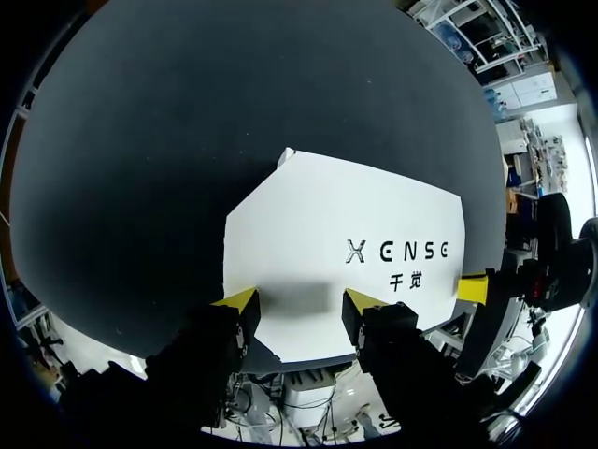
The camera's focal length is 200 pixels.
### quick check: the spot at [254, 318] or the box at [336, 225] closer to cam?
A: the box at [336, 225] B: the spot at [254, 318]
B

### how far apart the spot at [251, 134] and the spot at [400, 103]
A: 19cm B: 33cm C: 10cm
A

### Of the spot at [400, 103] and the spot at [305, 348], is the latter farther from the camera?
A: No B: Yes
A

### From where this photo was taken, how far away is the spot at [207, 68]?
A: 13cm B: 24cm
A

### Distance from the spot at [207, 68] to the box at [336, 225]?
A: 8cm B: 18cm C: 12cm
B

